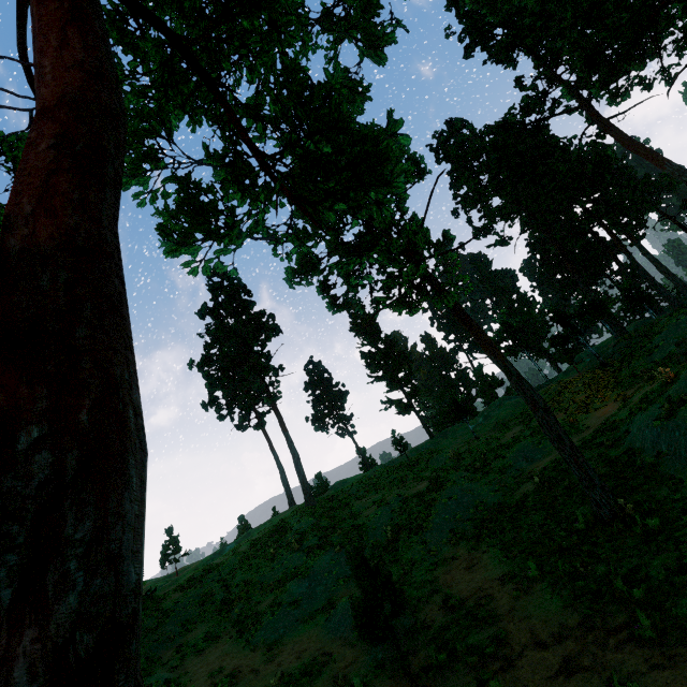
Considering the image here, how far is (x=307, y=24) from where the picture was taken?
1054 centimetres

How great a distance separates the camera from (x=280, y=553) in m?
24.3

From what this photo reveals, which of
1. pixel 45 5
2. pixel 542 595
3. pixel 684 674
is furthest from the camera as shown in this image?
pixel 542 595

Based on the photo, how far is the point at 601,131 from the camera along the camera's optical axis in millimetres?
28844

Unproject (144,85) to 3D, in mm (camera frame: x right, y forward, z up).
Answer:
(-2797, 4824, 3626)

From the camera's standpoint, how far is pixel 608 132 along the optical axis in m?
26.3

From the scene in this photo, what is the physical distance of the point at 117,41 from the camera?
595 cm

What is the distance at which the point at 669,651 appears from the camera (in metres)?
6.55

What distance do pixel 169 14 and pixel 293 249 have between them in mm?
4980

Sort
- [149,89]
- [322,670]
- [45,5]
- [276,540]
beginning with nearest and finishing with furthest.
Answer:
[45,5]
[149,89]
[322,670]
[276,540]

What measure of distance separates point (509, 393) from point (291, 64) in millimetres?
58149

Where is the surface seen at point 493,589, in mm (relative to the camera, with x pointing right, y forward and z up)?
(4966, 11391, -8169)

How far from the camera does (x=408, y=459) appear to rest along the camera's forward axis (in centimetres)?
3575

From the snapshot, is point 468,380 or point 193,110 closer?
point 193,110

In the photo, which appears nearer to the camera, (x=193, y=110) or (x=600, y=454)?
(x=193, y=110)

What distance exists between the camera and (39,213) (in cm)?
143

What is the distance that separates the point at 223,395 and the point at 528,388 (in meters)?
43.8

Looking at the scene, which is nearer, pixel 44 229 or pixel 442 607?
pixel 44 229

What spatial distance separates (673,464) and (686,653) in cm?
691

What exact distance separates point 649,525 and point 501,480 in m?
10.2

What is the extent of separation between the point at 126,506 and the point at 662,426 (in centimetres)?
1646

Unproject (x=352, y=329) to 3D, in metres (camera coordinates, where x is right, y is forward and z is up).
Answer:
(1.41, 53.06, 2.24)

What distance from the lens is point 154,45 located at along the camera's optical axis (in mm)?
5199
